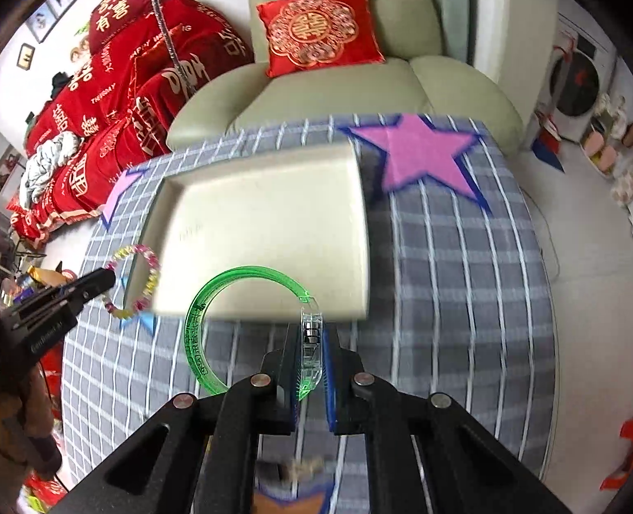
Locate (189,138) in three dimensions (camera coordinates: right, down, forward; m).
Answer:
(-0.356, -0.340, 0.591)

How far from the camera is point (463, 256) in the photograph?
23.4cm

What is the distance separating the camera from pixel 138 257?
0.910 feet

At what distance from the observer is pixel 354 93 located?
21.21 inches

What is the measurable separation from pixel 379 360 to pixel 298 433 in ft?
0.33

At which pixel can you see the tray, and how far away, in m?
[267,218], 0.291 m

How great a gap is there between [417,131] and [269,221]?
9.98 inches

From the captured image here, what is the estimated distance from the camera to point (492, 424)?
0.16 m

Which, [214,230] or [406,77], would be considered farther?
[406,77]

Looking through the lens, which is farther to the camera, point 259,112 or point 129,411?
point 259,112

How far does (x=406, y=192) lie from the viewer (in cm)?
27.7

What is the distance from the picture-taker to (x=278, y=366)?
8.2cm

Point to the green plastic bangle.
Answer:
(201,312)

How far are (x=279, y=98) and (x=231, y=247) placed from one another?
0.55m

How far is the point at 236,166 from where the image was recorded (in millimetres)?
321

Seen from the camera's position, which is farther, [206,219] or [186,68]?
[186,68]

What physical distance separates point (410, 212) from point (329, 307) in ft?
0.45

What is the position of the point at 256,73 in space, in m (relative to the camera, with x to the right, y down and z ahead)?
(-0.208, -0.655, 0.705)

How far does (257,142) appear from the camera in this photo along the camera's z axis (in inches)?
14.43
